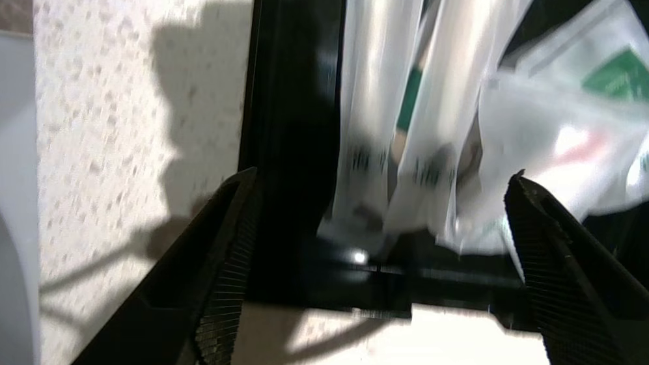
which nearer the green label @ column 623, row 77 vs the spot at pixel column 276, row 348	the green label @ column 623, row 77
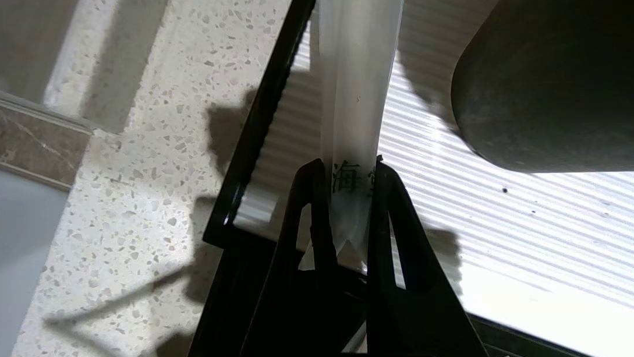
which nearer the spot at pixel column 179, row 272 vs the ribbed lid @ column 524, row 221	the ribbed lid @ column 524, row 221
